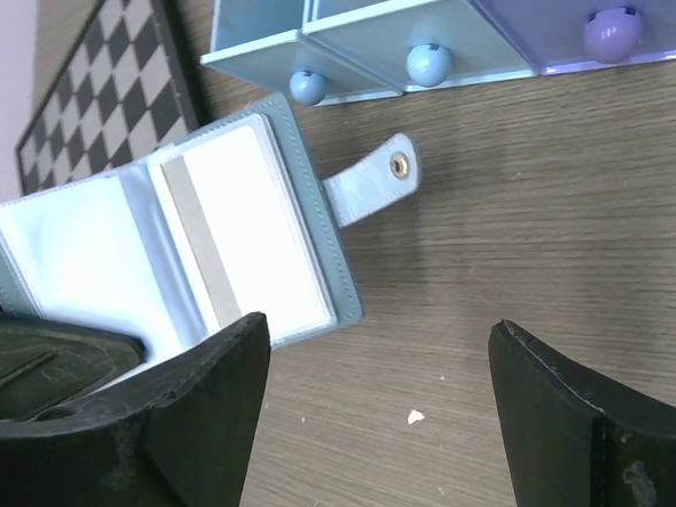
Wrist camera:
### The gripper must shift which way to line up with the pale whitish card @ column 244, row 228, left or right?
Left

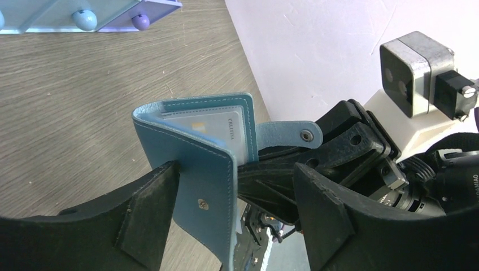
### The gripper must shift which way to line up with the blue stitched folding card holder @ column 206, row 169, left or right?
Left

